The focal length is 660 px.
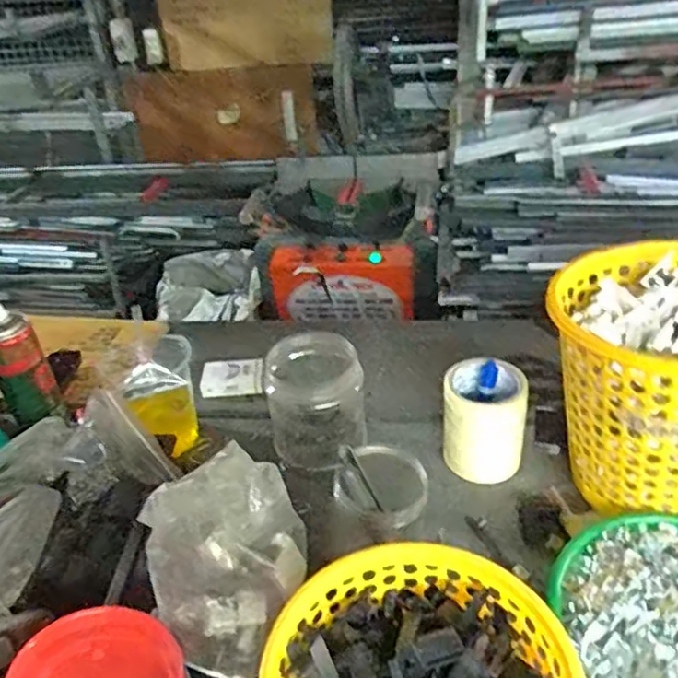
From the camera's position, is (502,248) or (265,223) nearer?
(502,248)

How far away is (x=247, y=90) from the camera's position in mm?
2420

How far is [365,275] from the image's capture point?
1.940 m

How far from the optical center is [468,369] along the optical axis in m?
0.803

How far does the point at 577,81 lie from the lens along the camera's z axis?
77.71 inches

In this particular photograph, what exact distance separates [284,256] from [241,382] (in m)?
1.040

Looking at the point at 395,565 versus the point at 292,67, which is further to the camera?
the point at 292,67

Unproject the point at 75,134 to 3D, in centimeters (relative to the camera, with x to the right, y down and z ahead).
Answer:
(-91.3, -70.7, 226.5)

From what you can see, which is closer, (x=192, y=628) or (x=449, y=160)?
(x=192, y=628)

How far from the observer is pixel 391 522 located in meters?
0.607

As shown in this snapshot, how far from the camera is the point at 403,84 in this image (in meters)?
2.382

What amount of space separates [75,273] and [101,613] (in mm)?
1742

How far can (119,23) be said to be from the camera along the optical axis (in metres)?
2.132

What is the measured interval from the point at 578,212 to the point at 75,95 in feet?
5.465

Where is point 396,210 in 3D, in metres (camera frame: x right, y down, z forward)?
(0.171, -0.384, 1.979)

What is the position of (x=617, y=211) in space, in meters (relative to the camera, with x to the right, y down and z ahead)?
(0.743, -0.340, 1.785)

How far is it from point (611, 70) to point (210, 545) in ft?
6.308

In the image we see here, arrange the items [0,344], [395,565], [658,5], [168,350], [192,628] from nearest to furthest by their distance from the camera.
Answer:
1. [395,565]
2. [192,628]
3. [0,344]
4. [168,350]
5. [658,5]

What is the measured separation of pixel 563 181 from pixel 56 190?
158.2 centimetres

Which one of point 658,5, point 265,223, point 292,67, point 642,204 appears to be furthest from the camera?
point 292,67

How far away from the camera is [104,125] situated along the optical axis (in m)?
2.301

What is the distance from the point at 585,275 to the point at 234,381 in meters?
0.493

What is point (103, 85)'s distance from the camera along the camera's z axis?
2.281 meters
